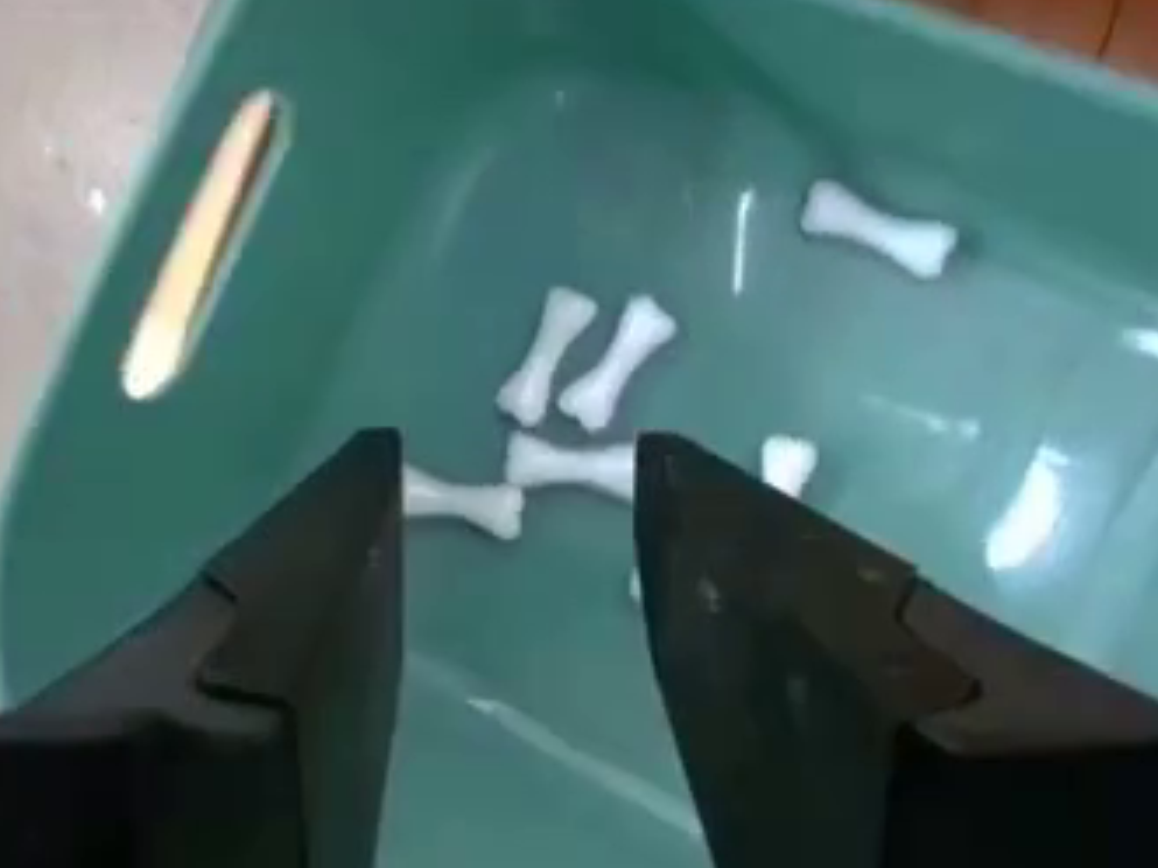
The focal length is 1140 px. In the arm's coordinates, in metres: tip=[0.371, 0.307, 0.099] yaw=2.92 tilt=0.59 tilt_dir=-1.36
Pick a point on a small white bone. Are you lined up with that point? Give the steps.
Small white bone: pixel (911, 239)
Where the gripper would land: (625, 487)
Error right in the picture ~ 0.049 m
Error up in the picture ~ 0.041 m
Picture right, in the arm's axes = (cos(yaw), sin(yaw)) = (cos(2.92), sin(2.92)) = (-0.976, 0.220)
Picture up, in the arm's axes = (-sin(yaw), cos(yaw)) = (-0.220, -0.976)
Move = error right * picture right + error up * picture up = 0.049 * (-0.976, 0.220) + 0.041 * (-0.220, -0.976) = (-0.057, -0.029) m
Goal = tip + move = (0.371, 0.307) + (-0.057, -0.029) = (0.314, 0.278) m
Length of the move = sqrt((-0.057)**2 + (-0.029)**2) = 0.064 m
Lined up (within 0.02 m)? 0.064 >= 0.02, so no
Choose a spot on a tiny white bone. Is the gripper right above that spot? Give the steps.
Tiny white bone: pixel (484, 505)
Where the gripper would land: (625, 487)
Error right in the picture ~ -0.025 m
Error up in the picture ~ -0.004 m
Picture right, in the arm's axes = (cos(yaw), sin(yaw)) = (cos(2.92), sin(2.92)) = (-0.976, 0.220)
Picture up, in the arm's axes = (-sin(yaw), cos(yaw)) = (-0.220, -0.976)
Move = error right * picture right + error up * picture up = -0.025 * (-0.976, 0.220) + (-0.004) * (-0.220, -0.976) = (0.025, -0.002) m
Goal = tip + move = (0.371, 0.307) + (0.025, -0.002) = (0.396, 0.305) m
Length of the move = sqrt(0.025**2 + (-0.002)**2) = 0.025 m
Lined up (within 0.02 m)? 0.025 >= 0.02, so no
